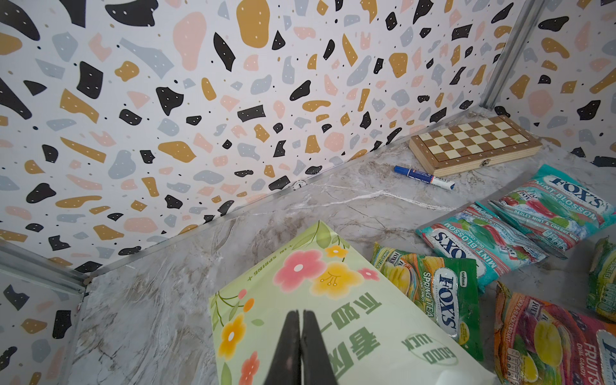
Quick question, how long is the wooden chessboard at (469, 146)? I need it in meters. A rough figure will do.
0.25 meters.
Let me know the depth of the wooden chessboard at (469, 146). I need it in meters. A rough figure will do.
0.51 meters.
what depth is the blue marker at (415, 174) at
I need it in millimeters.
503 millimeters.
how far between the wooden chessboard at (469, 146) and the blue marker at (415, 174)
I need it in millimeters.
143 millimeters.
